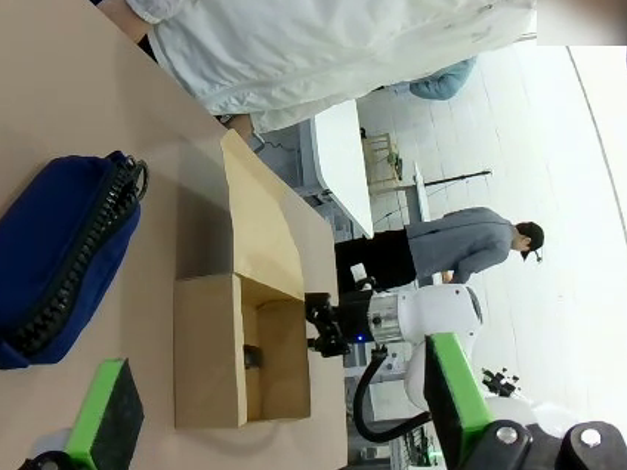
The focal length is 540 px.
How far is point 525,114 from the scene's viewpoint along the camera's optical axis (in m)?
4.549

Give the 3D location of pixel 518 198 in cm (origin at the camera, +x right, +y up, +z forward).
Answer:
(177.6, 29.6, 441.0)

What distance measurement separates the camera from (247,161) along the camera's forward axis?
752mm

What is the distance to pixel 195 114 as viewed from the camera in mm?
751

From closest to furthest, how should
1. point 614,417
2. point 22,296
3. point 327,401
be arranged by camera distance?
point 22,296 < point 327,401 < point 614,417

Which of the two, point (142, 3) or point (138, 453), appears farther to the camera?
point (142, 3)

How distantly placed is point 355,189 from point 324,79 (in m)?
0.840

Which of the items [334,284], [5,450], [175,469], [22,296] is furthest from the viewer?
[334,284]

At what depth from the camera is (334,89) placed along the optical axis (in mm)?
864

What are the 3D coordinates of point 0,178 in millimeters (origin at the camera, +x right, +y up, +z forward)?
(-264, 46, 399)

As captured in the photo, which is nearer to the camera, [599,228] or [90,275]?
[90,275]

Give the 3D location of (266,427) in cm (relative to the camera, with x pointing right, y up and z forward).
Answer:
(-7.0, -30.8, 81.6)

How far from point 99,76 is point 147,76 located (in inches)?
3.86

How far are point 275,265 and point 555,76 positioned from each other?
4.702 m

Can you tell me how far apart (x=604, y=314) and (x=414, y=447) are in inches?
88.60

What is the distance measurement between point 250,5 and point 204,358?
481 mm

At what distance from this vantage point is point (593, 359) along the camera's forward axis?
12.705 feet

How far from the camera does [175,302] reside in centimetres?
63.4

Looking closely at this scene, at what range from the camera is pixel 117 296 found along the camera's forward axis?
534 mm

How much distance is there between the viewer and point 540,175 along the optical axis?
4380 mm

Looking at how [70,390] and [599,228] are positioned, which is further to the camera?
[599,228]

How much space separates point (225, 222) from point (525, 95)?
4.529m

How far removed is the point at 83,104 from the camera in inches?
20.35
